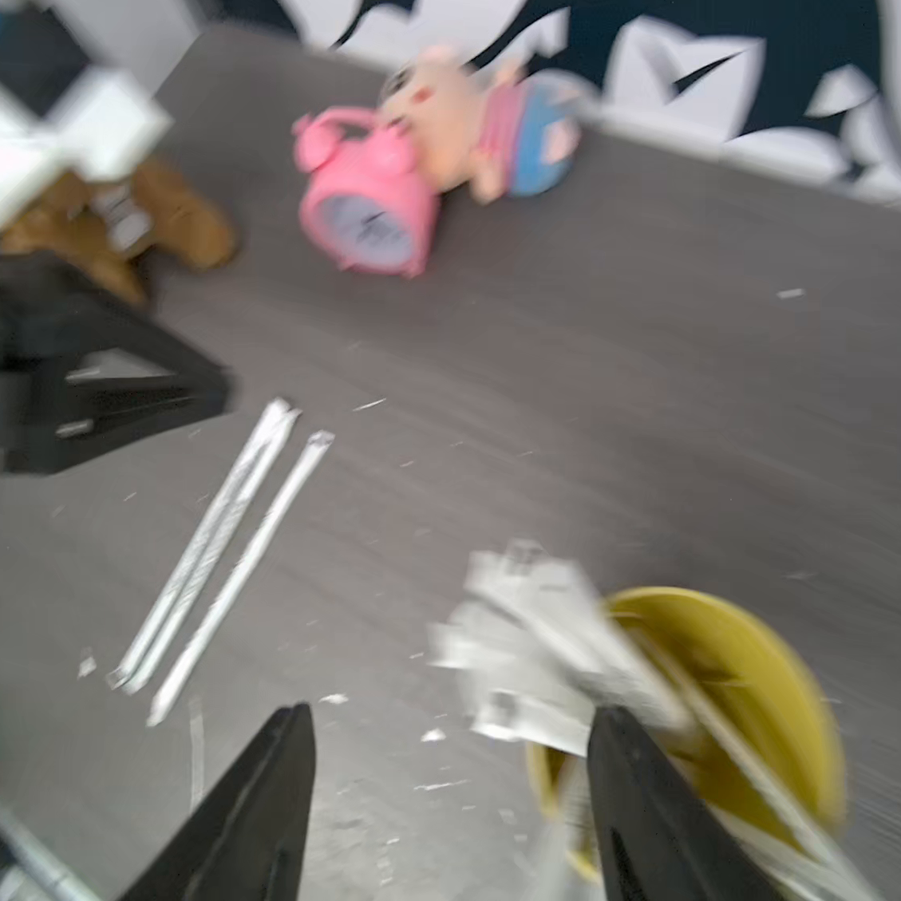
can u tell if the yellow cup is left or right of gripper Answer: Right
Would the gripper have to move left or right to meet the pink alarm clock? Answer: Left
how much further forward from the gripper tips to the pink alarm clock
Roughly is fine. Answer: 39 centimeters
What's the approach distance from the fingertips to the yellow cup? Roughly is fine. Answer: 11 centimeters
